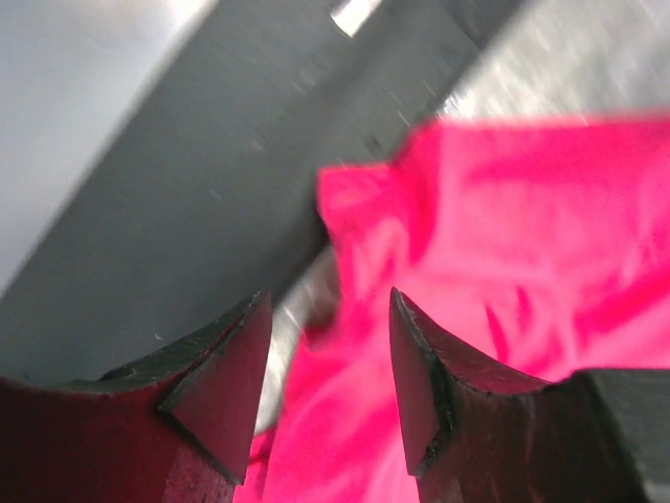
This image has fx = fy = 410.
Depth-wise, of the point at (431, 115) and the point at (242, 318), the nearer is the point at (242, 318).
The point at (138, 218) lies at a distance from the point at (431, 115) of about 6 inches.
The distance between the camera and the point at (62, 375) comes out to 9 inches.
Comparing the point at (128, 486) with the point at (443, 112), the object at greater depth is the point at (443, 112).
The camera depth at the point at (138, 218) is 8 inches.
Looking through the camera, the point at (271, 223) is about 9 inches away.
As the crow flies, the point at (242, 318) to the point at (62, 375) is 7 inches.
